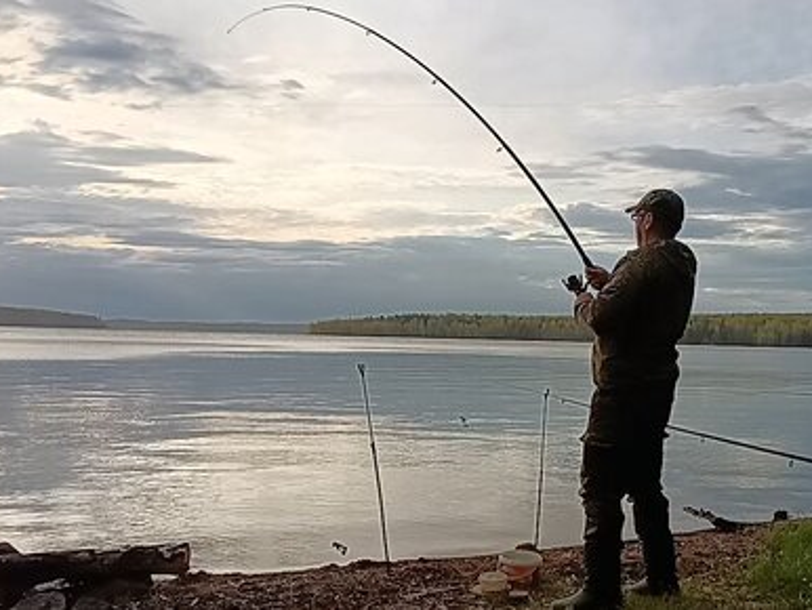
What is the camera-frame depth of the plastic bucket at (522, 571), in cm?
750.8
